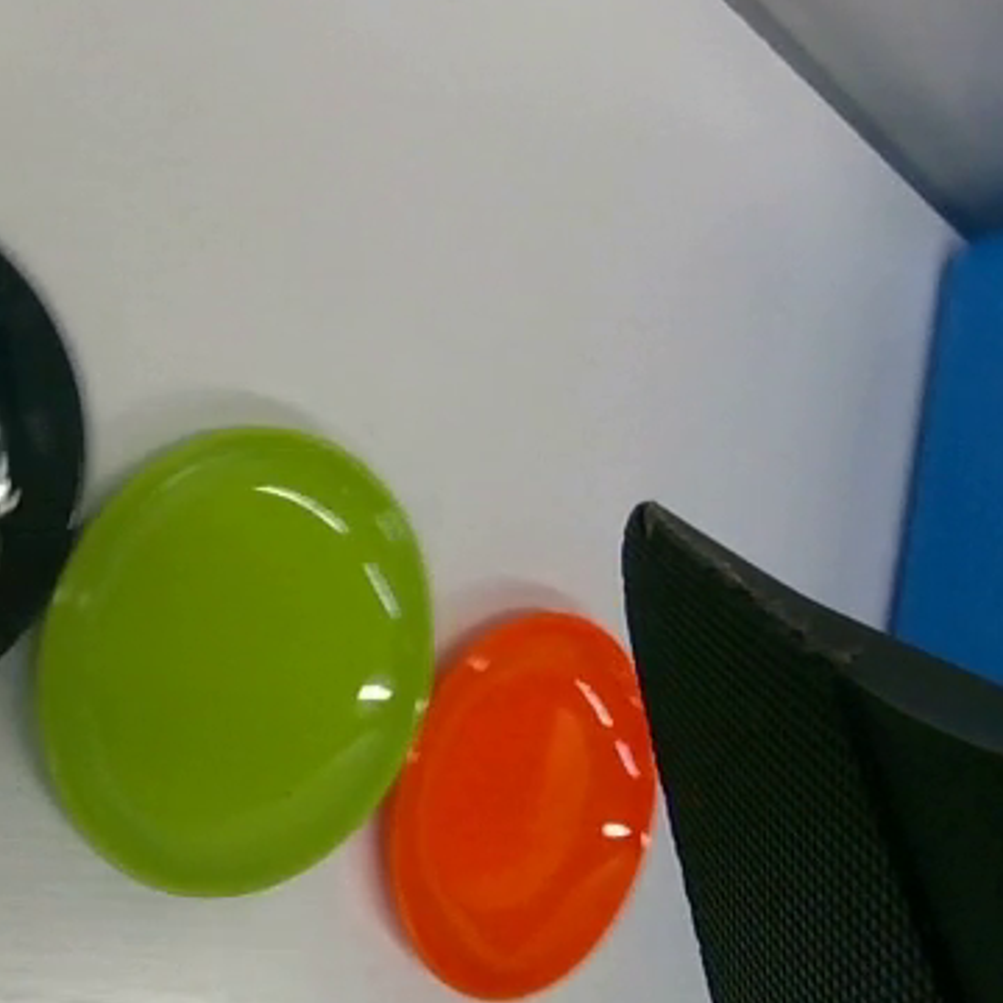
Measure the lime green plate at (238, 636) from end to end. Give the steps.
Actual size ≈ 14.8 cm
Edge pixels: (234, 430), (234, 892)
Apparent size = 892 − 430 = 462 px
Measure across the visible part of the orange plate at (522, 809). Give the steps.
Actual size ≈ 14.9 cm
Edge pixels: (454, 985), (597, 628)
Apparent size = √((597 − 454)² + (985 − 628)²) = 385 px
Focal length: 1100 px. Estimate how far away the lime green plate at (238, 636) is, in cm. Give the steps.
Depth = focal length × actual size ÷ apparent size = 1100 × 14.8 ÷ 462 = 35.2 cm
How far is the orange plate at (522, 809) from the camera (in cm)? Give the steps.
Depth = focal length × actual size ÷ apparent size = 1100 × 14.9 ÷ 385 = 42.6 cm
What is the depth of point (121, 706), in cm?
33.5
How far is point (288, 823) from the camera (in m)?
0.369
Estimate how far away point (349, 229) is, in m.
0.402
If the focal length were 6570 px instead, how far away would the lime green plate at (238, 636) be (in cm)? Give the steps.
Depth = focal length × actual size ÷ apparent size = 6570 × 14.8 ÷ 462 = 210.5 cm
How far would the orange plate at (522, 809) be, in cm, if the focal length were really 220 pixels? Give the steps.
Depth = focal length × actual size ÷ apparent size = 220 × 14.9 ÷ 385 = 8.5 cm
